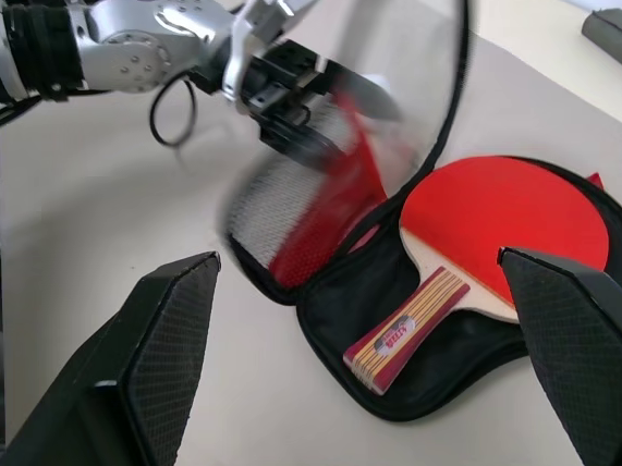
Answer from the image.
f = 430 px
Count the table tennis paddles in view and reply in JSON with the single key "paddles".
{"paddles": 1}
Does the camera see the table tennis paddle at (494, 238) from a shorter distance than the point at (509, 154)? (Y/N)
Y
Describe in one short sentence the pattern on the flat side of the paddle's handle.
It has lengthwise stripes in tan and dark red, with a small oval logo.
Measure how far the point at (509, 154) and the table tennis paddle at (494, 238) are from each other.
0.135m
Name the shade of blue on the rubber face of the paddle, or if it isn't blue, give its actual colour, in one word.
Red
In terms of depth, which comes first from the camera: the point at (78, 280) or the point at (441, 382)?
The point at (441, 382)
